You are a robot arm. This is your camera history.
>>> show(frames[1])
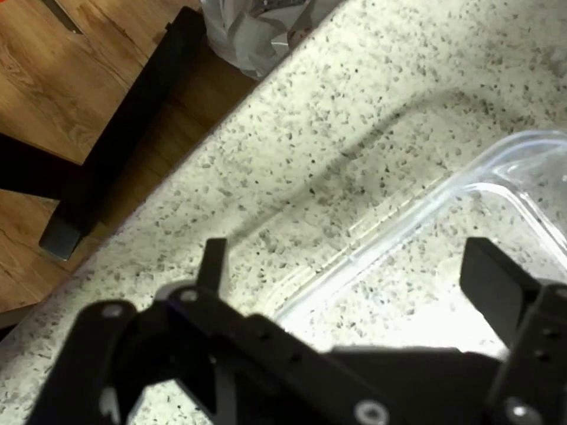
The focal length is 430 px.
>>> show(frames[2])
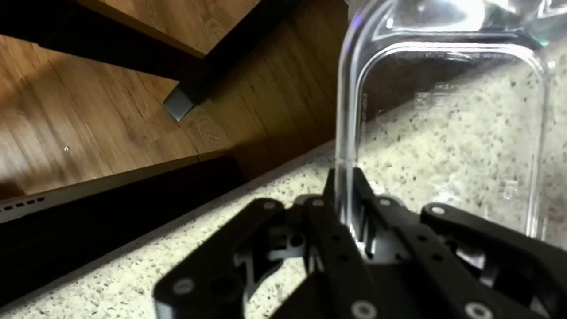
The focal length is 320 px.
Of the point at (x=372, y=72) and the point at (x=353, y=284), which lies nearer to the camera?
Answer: point at (x=353, y=284)
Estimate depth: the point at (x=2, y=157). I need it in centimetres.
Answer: 126.3
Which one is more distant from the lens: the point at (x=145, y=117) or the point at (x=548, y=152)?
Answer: point at (x=145, y=117)
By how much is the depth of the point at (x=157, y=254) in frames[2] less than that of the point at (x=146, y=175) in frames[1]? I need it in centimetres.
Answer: 86.6
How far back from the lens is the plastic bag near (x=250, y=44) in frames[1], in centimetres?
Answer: 78.9
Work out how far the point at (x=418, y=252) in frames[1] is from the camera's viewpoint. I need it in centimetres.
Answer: 23.7
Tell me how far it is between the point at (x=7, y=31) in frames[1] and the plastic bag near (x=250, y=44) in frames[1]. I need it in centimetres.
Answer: 75.3
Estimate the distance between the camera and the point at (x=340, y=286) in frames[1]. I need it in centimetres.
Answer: 23.3
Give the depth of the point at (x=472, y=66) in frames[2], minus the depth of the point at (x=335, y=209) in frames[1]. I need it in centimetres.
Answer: -6.6
